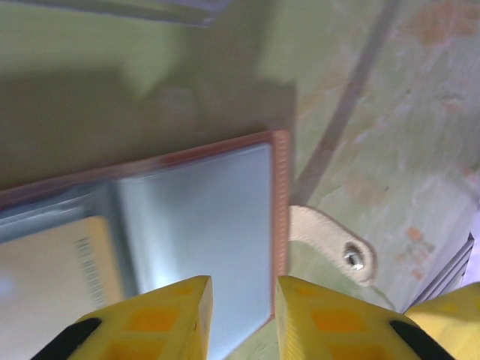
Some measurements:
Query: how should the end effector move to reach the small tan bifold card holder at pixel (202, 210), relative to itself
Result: left: 1.5 centimetres / up: 1.2 centimetres / forward: 1.7 centimetres
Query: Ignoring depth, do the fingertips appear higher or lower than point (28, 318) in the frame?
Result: higher
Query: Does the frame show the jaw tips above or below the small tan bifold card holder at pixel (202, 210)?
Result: below
